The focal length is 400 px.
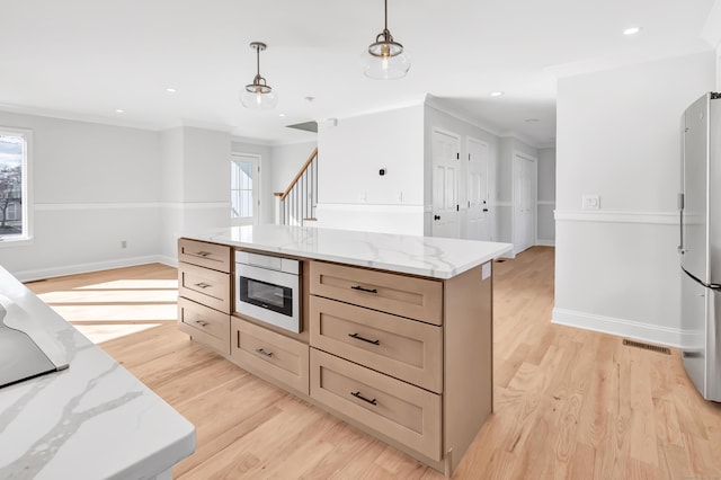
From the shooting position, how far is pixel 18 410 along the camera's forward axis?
51 cm

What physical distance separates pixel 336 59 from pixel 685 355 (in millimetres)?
3310

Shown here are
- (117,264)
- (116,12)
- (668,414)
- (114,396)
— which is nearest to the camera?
(114,396)

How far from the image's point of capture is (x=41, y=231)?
17.5 ft

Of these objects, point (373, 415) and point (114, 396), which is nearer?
point (114, 396)

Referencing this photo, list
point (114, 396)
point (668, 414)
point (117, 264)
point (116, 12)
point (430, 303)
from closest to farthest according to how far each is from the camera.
point (114, 396)
point (430, 303)
point (668, 414)
point (116, 12)
point (117, 264)

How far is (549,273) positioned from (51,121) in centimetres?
713

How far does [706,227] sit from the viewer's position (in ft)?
6.82

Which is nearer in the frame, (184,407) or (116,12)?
(184,407)

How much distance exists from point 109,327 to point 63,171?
10.8 ft

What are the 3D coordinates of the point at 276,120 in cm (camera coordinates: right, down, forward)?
(-127, -182, 600)

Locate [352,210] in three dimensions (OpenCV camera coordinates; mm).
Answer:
(-114, -402, 5332)

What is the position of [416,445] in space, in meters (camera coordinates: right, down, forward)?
(0.23, 0.83, 1.60)

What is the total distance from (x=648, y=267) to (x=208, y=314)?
3310mm

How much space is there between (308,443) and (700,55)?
370 centimetres

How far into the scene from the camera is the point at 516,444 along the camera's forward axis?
5.92ft

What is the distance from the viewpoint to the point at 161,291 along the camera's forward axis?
15.4 feet

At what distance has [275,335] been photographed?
7.08ft

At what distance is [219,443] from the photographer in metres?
1.82

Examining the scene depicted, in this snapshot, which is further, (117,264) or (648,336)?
(117,264)

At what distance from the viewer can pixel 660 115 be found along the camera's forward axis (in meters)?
3.00

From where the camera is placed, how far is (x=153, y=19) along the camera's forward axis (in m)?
2.60

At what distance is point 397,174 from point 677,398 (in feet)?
11.1
